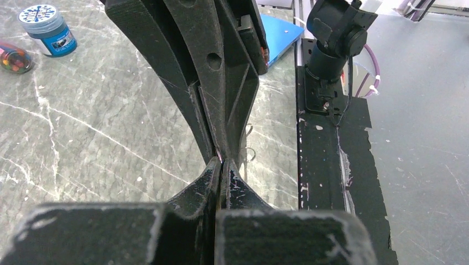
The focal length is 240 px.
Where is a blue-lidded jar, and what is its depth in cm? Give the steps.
Location: (41, 19)
Endpoints: (34, 40), (63, 19)
Size in pixels = √((63 - 34)² + (40 - 19)²) = 36 px
Actual size ≈ 6.3 cm
Distance = focal length · actual size / size in pixels = 240 · 6.3 / 36 = 42.0 cm
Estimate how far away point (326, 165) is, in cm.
35.7
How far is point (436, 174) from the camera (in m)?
0.355
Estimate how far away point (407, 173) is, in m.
0.353
